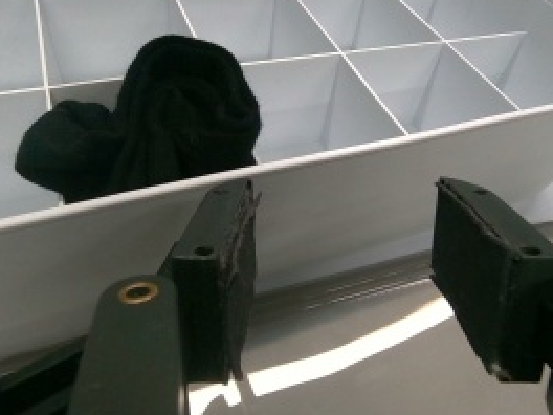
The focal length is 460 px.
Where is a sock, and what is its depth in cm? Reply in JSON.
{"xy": [158, 116], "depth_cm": 15.0}
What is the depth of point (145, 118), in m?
0.15
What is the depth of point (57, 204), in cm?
19.5
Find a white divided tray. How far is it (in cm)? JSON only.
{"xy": [357, 183], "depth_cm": 14.8}
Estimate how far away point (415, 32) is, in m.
0.25
